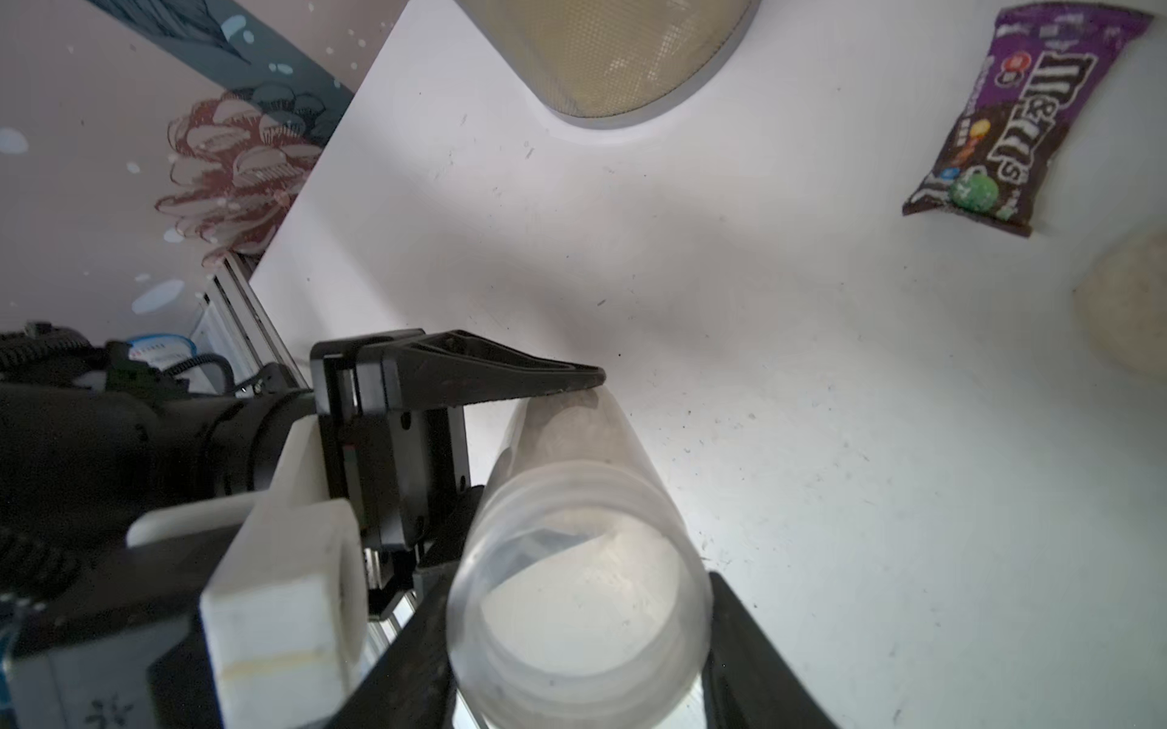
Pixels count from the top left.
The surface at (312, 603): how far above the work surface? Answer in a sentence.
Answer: Relative to the work surface, the height of the surface at (312, 603) is 24.9cm.
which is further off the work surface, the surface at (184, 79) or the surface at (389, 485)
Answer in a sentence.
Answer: Of the surface at (184, 79) and the surface at (389, 485), the surface at (389, 485) is higher.
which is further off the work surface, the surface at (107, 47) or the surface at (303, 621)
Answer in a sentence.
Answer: Of the surface at (107, 47) and the surface at (303, 621), the surface at (303, 621) is higher.
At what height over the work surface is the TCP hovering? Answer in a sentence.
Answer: The tool tip's height over the work surface is 21.0cm.
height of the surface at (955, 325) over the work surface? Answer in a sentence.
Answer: Relative to the work surface, the height of the surface at (955, 325) is 0.0cm.
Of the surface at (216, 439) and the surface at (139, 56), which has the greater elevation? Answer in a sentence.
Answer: Of the surface at (216, 439) and the surface at (139, 56), the surface at (216, 439) is higher.
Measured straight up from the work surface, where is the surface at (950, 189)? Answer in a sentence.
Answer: Relative to the work surface, the height of the surface at (950, 189) is 2.0cm.
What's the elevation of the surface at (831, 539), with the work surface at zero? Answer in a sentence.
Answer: Relative to the work surface, the height of the surface at (831, 539) is 0.0cm.
